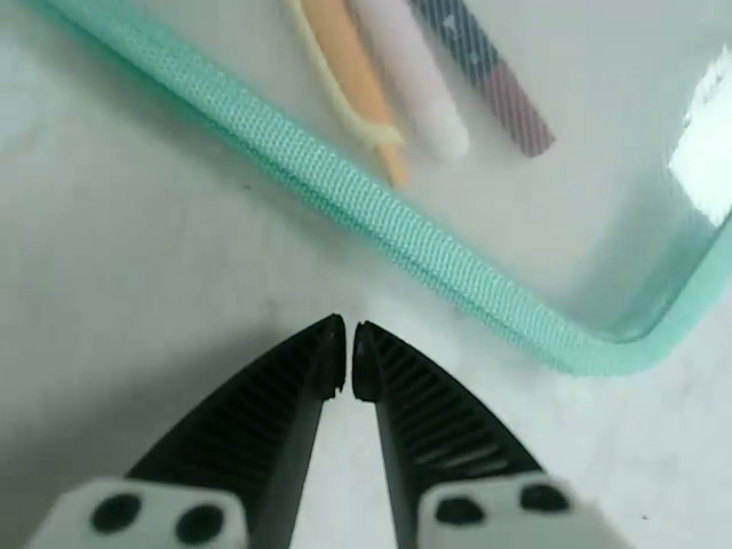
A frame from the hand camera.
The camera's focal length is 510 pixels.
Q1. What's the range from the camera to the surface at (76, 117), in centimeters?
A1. 13.8 centimeters

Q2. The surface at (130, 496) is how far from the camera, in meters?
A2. 0.072 meters

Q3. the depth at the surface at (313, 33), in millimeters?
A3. 151 millimeters

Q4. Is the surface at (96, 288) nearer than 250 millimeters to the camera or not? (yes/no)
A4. yes

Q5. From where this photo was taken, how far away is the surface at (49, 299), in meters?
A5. 0.135 meters

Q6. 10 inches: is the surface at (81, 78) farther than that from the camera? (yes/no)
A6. no

